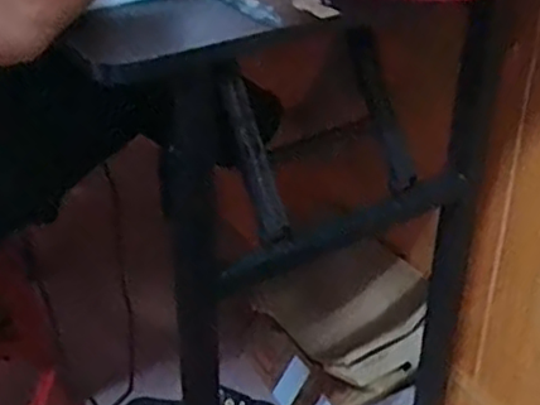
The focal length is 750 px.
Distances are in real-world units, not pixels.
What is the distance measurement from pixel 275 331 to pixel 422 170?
47.5cm

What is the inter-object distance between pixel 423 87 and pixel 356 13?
0.381 ft

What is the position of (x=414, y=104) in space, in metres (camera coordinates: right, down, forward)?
(0.157, -0.107, 0.819)

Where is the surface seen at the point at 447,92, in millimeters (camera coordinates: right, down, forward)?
(190, -118, 812)

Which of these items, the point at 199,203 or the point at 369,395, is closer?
the point at 199,203

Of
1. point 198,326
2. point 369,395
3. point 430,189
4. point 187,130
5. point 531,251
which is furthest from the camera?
point 369,395

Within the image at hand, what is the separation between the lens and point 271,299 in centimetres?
119.3

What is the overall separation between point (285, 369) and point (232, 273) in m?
0.531

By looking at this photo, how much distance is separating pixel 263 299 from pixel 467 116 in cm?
49.4

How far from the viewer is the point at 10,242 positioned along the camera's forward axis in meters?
0.980

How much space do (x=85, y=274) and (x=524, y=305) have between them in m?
0.597

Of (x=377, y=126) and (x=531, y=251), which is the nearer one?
(x=377, y=126)

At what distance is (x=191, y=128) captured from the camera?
2.061ft

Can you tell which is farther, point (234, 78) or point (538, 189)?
point (538, 189)

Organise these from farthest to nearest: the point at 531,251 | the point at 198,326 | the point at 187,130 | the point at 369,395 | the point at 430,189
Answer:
the point at 369,395 > the point at 531,251 > the point at 430,189 > the point at 198,326 > the point at 187,130

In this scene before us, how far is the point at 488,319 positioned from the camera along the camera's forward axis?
103.5 cm

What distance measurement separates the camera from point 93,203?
99.2 centimetres

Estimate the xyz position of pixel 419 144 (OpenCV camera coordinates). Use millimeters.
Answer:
(165, -64, 837)

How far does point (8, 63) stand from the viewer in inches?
24.89

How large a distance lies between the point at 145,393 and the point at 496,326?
521 mm

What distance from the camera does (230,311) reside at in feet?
3.811

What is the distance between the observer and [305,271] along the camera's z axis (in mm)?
1195

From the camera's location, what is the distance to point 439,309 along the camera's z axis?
38.80 inches
